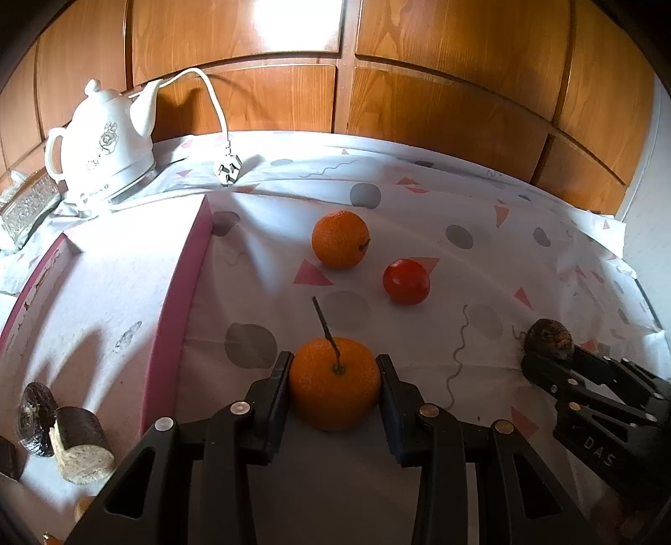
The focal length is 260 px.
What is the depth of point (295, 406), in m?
0.100
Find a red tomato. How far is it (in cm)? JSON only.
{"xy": [405, 281], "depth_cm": 15.2}
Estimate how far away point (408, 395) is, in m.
0.085
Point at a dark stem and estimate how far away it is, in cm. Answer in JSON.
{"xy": [338, 367], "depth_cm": 9.5}
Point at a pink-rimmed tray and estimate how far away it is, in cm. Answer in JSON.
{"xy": [176, 315], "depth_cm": 11.4}
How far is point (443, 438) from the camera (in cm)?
6.1
